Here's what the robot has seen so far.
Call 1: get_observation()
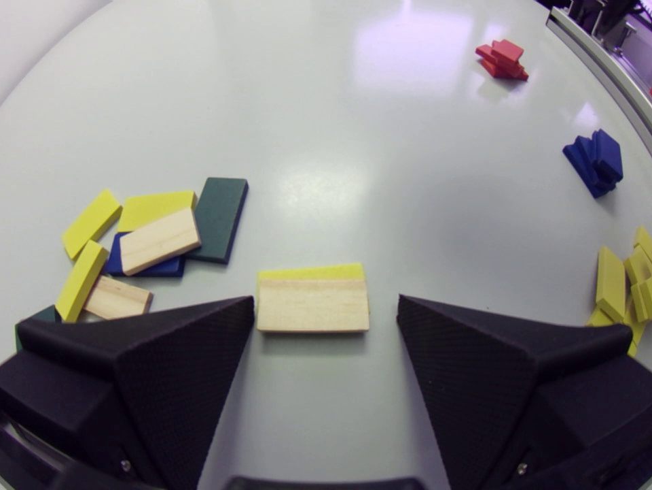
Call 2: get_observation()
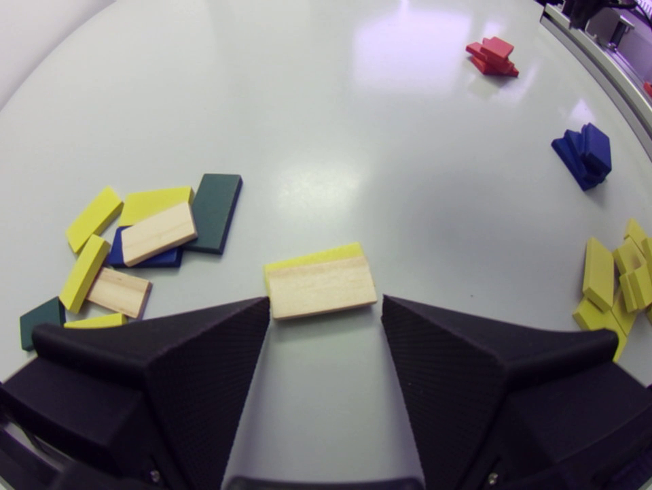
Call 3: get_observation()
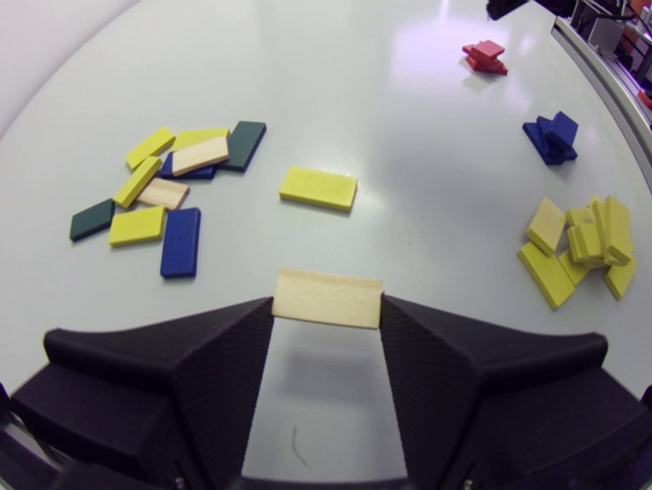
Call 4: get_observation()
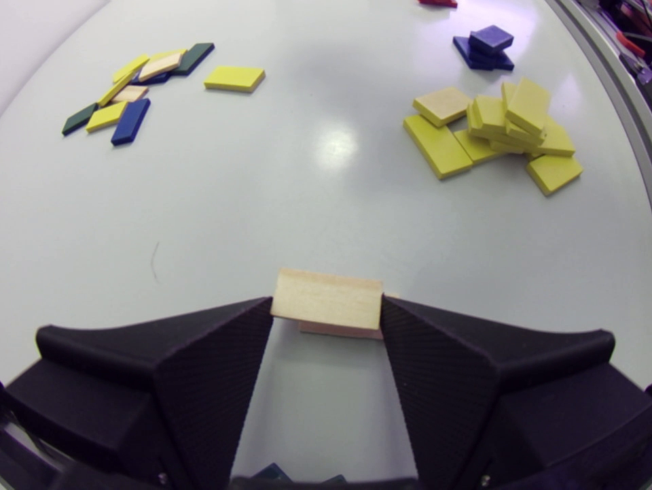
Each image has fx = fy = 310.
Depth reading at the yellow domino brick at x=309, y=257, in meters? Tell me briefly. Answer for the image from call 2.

0.124 m from the camera.

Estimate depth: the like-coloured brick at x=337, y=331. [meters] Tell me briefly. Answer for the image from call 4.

Maybe 0.121 m.

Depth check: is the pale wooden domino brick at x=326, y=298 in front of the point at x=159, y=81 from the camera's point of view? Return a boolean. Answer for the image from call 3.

true

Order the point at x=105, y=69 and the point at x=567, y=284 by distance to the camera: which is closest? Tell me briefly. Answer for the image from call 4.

The point at x=567, y=284 is nearer.

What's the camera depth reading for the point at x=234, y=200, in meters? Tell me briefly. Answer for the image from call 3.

It's 0.179 m away.

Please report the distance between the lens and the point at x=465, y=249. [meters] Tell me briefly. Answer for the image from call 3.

I'd say 0.159 m.

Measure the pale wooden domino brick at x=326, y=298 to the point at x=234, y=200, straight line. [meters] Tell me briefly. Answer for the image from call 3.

The distance is about 0.082 m.

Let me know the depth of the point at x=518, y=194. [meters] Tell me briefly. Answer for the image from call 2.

Estimated at 0.147 m.

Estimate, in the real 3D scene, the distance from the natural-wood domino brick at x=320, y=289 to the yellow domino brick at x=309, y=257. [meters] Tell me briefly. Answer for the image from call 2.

About 0.014 m, straight-line.

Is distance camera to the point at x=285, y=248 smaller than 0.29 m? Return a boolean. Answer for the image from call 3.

true

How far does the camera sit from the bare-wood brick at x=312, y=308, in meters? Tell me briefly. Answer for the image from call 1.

About 0.115 m from the camera.

